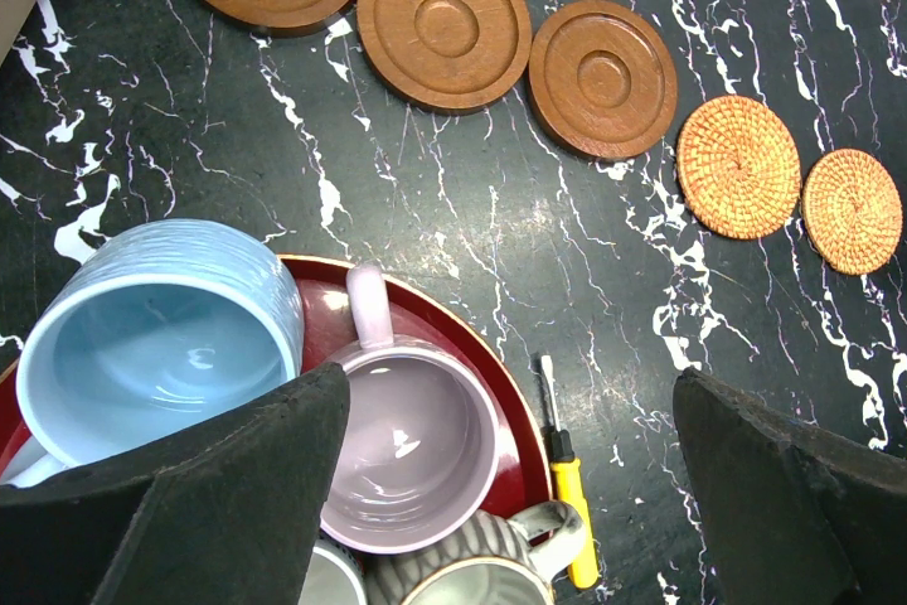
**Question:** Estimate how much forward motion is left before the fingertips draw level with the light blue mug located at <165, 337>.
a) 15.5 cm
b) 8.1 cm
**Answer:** b)

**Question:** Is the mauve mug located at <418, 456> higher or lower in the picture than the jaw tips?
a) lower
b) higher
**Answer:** a)

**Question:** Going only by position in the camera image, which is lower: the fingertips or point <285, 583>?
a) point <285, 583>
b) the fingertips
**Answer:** a)

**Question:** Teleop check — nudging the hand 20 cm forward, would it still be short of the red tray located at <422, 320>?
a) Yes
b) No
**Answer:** b)

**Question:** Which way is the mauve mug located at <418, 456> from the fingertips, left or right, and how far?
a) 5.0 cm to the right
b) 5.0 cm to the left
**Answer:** b)

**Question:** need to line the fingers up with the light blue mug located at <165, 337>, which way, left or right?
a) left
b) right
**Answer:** a)

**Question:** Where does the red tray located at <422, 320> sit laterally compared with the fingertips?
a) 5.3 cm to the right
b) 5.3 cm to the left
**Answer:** b)

